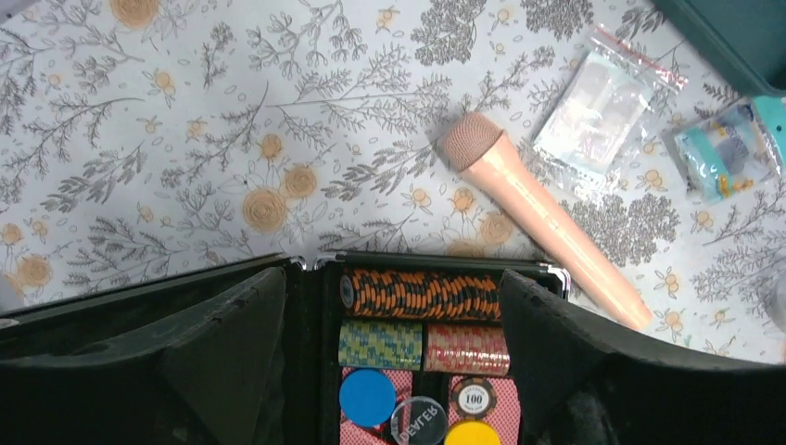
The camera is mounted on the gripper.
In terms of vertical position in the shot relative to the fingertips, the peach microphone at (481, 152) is further up.
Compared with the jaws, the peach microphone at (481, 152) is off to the right.
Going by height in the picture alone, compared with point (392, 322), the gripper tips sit higher.
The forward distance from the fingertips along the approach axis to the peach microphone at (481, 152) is 152 millimeters.
